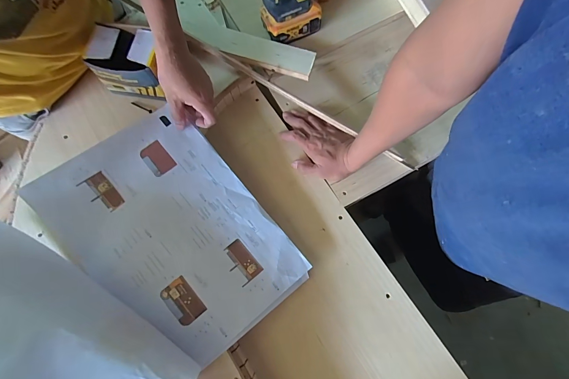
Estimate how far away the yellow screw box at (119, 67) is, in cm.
54.9
